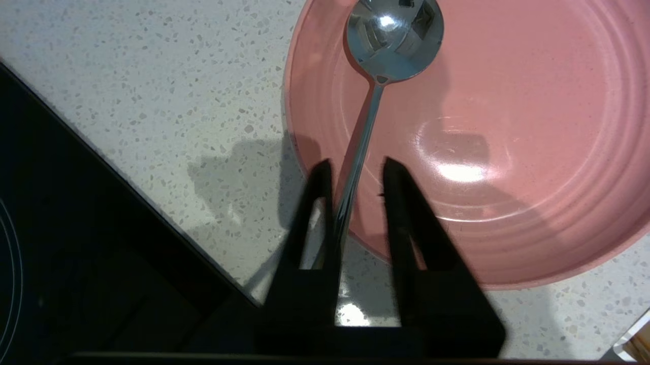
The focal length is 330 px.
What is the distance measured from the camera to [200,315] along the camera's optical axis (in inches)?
8.13

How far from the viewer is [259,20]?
0.208m

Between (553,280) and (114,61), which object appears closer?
(553,280)

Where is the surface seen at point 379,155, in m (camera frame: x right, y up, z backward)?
(0.034, 0.018, -0.195)

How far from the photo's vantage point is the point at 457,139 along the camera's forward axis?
191mm

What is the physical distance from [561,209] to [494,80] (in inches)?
3.13

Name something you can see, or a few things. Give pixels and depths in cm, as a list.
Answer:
- pale-pink plate (507,126): 18.6 cm
- steel spoon (391,36): 17.8 cm

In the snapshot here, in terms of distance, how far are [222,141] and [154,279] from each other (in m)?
0.098

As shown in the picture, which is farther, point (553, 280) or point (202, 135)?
point (202, 135)

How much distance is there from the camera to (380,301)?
7.98 inches

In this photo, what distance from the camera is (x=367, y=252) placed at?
0.200 m

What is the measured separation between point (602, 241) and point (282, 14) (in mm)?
214

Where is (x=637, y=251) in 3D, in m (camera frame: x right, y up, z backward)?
(0.179, -0.036, -0.185)

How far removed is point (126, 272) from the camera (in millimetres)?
211

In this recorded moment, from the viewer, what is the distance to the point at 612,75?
0.173m

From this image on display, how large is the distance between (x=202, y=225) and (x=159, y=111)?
81 mm

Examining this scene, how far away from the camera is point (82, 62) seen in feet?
0.744

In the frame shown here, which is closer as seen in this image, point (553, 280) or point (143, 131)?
point (553, 280)
